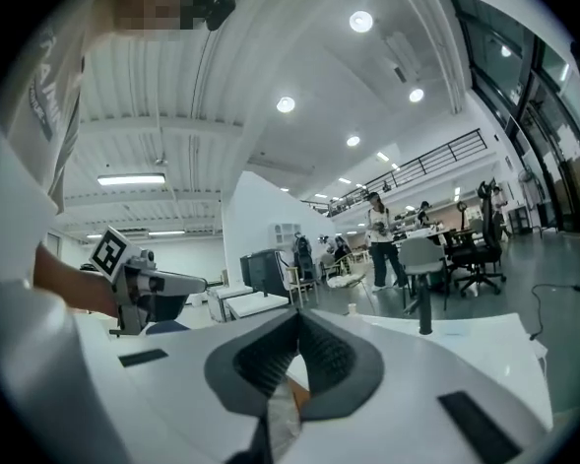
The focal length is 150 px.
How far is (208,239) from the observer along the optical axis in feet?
15.836

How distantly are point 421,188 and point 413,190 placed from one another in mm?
315

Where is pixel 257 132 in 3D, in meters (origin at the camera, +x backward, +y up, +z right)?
(-1.590, 1.194, -0.404)

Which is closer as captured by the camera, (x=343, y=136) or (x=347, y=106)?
(x=347, y=106)

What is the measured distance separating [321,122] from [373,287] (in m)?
5.578

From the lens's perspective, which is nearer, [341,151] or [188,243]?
[188,243]

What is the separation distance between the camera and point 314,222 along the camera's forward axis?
482.0cm

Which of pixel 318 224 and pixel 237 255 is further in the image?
pixel 318 224

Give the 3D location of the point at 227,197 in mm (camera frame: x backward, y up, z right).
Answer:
(-2923, 708, -1279)

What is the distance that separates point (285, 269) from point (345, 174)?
6764 millimetres

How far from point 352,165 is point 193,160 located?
6962mm

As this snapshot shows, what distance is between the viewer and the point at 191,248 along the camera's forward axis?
14.722ft

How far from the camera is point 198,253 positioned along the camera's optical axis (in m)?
4.565

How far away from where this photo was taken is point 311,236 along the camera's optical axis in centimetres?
457.7

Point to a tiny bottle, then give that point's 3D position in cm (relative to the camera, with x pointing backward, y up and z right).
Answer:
[351,308], at (-49.0, -28.9, 22.6)

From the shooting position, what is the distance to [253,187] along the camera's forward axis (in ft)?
13.115

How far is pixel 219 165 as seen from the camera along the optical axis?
7.790 ft

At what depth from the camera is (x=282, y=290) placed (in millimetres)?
2546
